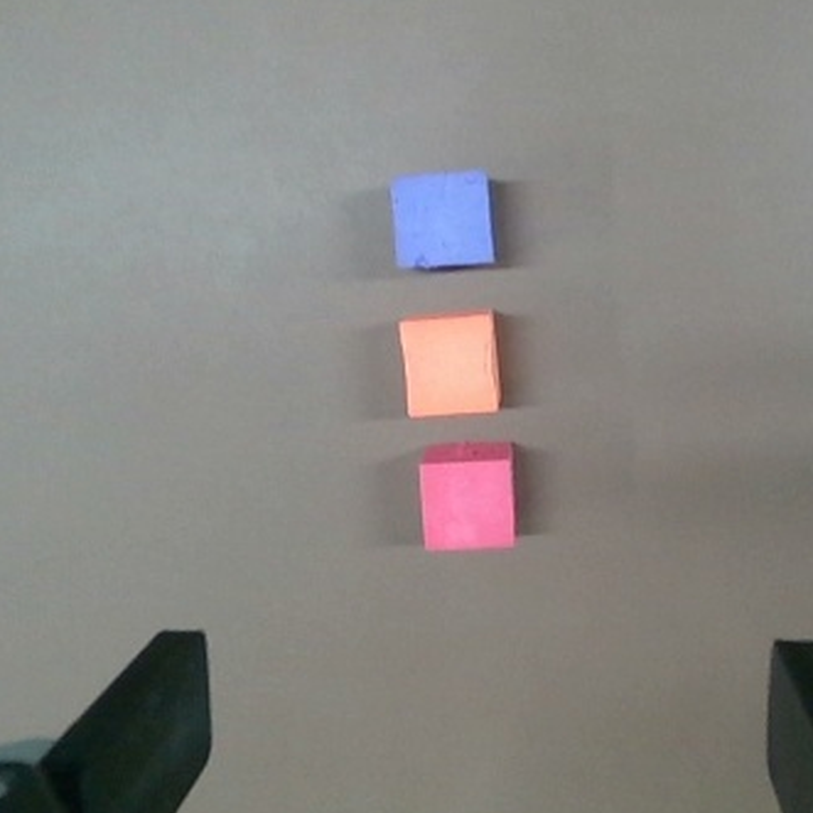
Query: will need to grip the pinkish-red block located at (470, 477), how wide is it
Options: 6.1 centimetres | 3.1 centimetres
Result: 6.1 centimetres
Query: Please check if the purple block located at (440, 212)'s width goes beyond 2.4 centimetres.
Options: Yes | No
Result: Yes
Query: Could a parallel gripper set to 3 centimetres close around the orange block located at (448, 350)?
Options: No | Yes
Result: No
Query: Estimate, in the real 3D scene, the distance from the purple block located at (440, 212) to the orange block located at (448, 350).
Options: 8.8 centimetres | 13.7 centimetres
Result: 8.8 centimetres
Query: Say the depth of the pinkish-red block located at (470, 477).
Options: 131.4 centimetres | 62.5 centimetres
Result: 62.5 centimetres
